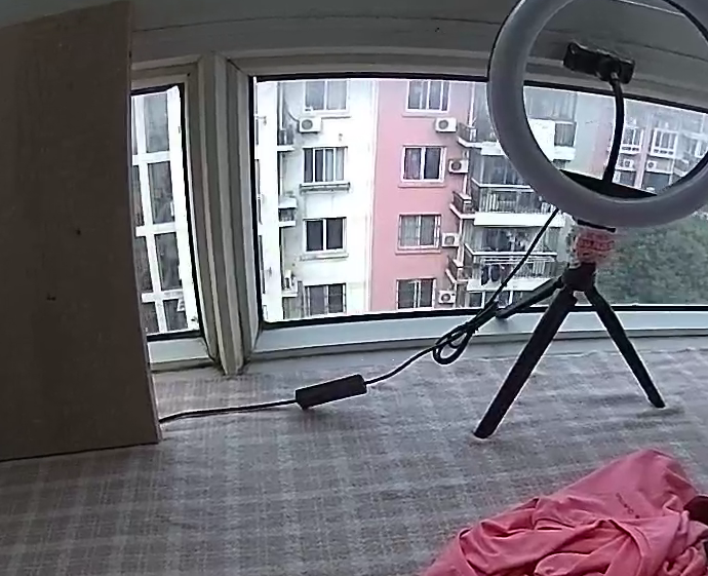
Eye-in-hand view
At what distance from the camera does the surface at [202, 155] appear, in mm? Somewhere near 609 mm.
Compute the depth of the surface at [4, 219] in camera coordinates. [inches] Roughly 20.5 in from the viewpoint.
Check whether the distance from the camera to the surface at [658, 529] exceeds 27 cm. Yes.
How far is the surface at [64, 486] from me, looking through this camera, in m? Around 0.528 m.
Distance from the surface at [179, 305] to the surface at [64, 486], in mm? I get 258 mm.
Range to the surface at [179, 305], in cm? Approximately 72.3 cm.
